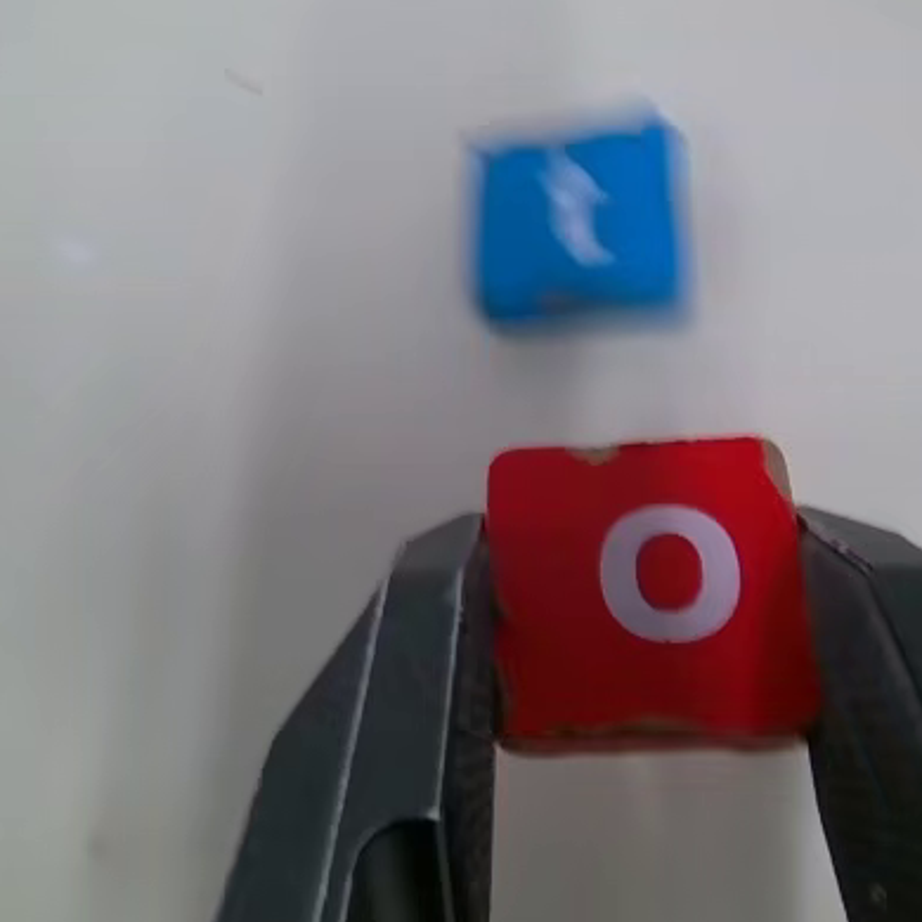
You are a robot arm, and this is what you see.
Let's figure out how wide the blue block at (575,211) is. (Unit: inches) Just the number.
1.1
